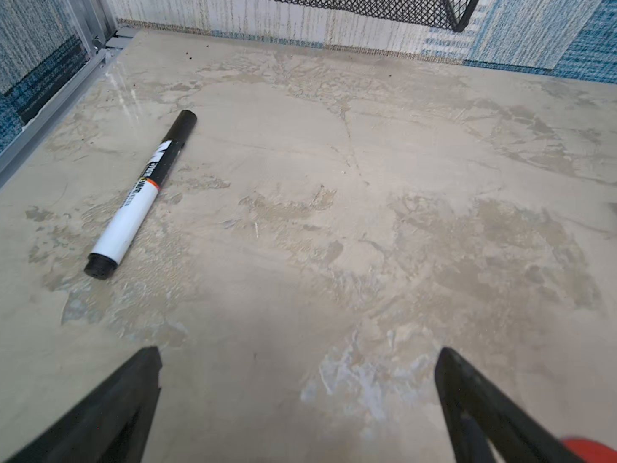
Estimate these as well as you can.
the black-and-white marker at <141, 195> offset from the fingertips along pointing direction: 11.2 centimetres
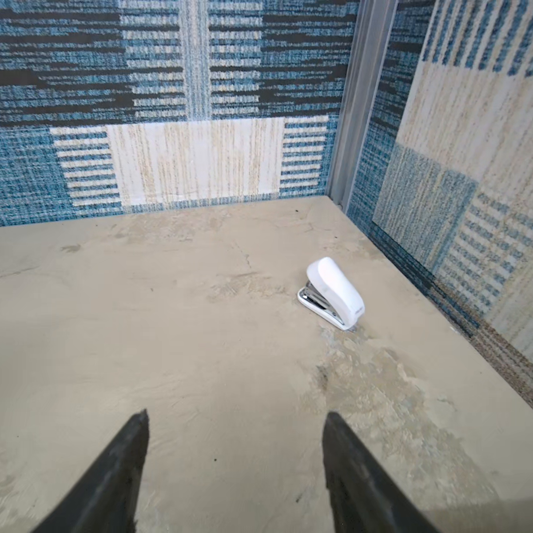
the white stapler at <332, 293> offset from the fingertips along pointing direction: 16.3 centimetres
